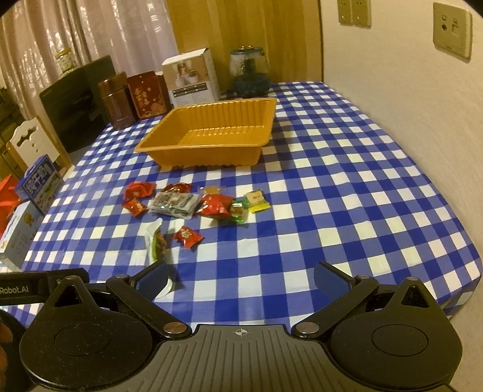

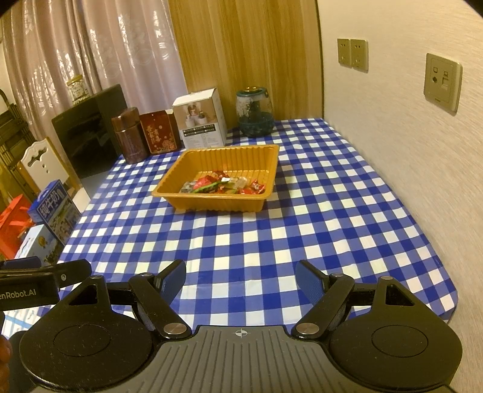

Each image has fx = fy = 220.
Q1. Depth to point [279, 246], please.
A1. 41 centimetres.

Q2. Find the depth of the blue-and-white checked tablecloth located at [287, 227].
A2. 44 centimetres.

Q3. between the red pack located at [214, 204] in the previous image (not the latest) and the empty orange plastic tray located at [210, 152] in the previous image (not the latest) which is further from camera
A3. The empty orange plastic tray.

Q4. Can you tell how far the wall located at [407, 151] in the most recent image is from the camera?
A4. 38 centimetres.

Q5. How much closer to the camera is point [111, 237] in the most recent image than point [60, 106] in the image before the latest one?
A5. 23 centimetres.

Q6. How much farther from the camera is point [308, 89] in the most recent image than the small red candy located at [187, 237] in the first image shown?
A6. 45 centimetres.

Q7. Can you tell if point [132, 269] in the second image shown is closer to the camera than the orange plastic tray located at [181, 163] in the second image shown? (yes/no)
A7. Yes.

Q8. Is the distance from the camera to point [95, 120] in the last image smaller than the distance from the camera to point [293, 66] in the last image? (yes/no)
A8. No.

